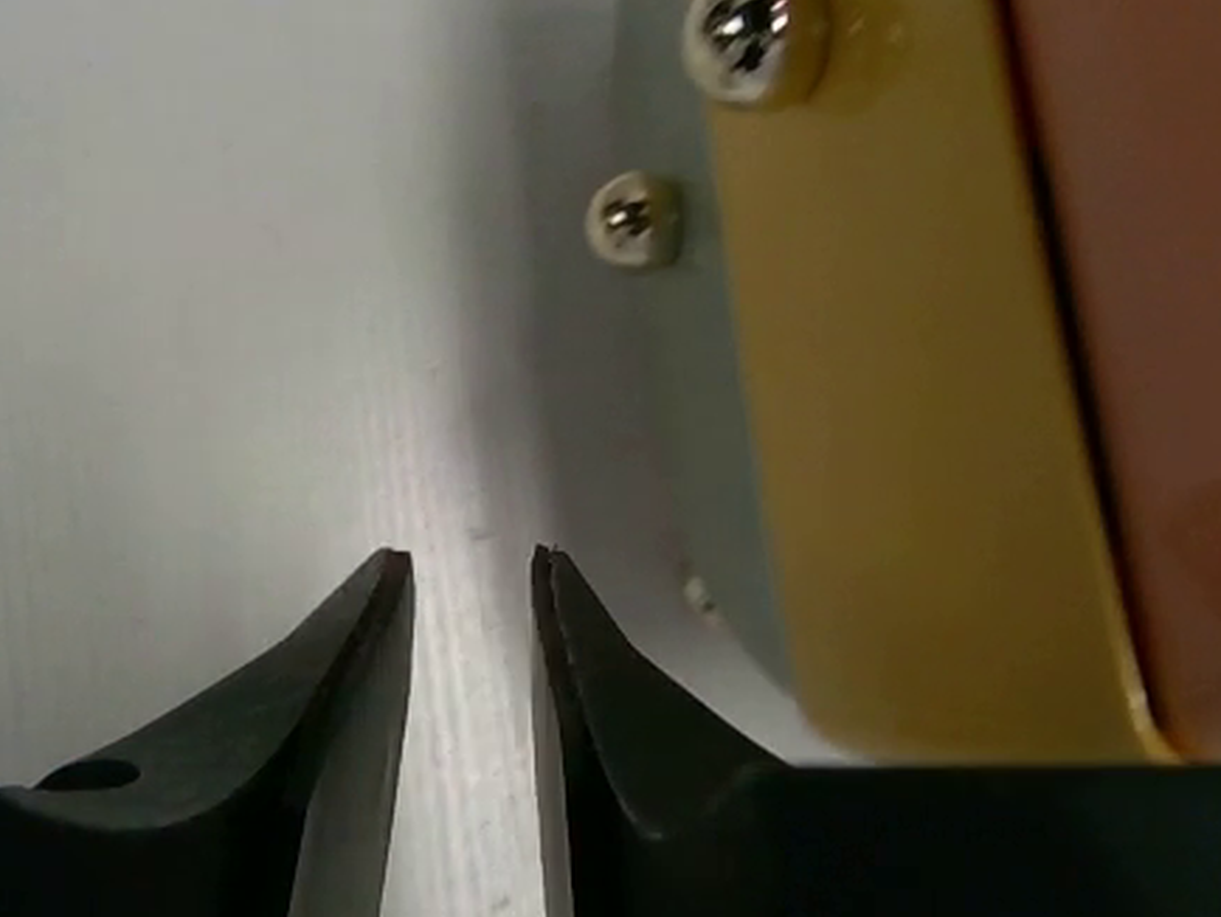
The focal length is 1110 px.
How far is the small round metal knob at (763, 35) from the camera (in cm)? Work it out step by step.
True size ≈ 2.1 cm
Opposite edges: (685, 35), (828, 35)
Apparent size = 828 − 685 = 143 px
Depth = focal length × true size / apparent size = 1110 × 2.1 / 143 = 16.3 cm
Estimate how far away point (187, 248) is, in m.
0.28
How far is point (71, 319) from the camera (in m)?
0.28
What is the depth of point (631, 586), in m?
0.29
